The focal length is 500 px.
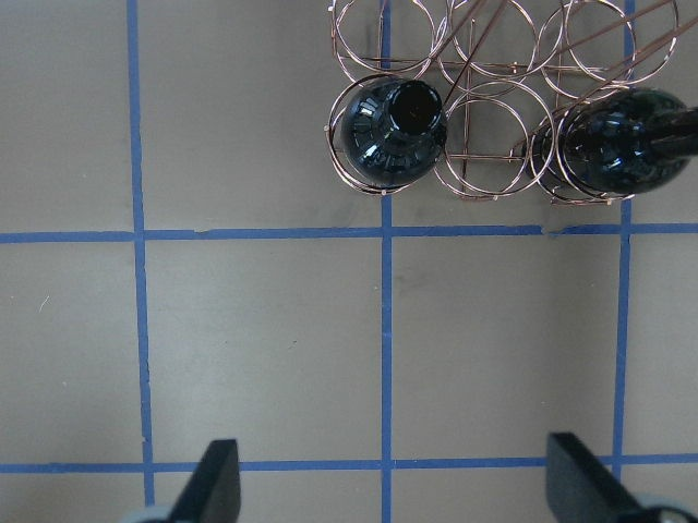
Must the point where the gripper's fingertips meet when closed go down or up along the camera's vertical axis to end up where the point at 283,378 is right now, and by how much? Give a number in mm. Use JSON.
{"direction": "down", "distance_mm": 62}

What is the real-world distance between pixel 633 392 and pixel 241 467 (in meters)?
0.409

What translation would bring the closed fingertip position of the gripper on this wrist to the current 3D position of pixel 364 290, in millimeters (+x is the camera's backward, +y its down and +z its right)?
(-345, -28, -1)

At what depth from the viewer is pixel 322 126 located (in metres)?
0.490

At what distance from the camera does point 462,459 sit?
0.519 meters

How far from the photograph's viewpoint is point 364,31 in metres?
0.483

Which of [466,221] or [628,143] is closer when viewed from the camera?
[628,143]

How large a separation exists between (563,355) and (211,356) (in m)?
0.357

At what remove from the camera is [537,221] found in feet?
1.641

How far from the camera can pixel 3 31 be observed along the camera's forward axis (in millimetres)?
480

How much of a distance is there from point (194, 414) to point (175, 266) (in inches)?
6.01

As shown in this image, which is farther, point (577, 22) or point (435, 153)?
point (577, 22)

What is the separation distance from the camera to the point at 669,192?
499 mm

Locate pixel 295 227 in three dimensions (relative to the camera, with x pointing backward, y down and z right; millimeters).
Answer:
(-498, -31, -60)

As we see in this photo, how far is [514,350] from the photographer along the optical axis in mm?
511

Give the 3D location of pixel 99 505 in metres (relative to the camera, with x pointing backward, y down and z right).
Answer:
(-0.520, 0.256, -0.265)

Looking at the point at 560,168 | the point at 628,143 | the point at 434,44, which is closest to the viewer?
the point at 628,143

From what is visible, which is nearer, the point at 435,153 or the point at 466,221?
the point at 435,153

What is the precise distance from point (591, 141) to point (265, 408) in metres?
0.383

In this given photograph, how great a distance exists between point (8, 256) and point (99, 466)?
0.762ft

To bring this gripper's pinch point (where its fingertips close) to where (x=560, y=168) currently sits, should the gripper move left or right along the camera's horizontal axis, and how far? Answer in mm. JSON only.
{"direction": "right", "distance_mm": 148}

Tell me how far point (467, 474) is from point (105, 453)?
37.3 centimetres

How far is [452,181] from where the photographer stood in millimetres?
496

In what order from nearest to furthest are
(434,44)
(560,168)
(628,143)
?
(628,143) < (560,168) < (434,44)

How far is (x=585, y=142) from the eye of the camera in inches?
13.82

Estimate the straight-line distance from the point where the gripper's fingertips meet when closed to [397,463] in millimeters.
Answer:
392

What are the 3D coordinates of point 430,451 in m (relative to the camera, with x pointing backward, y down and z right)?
(-0.518, 0.199, 0.077)
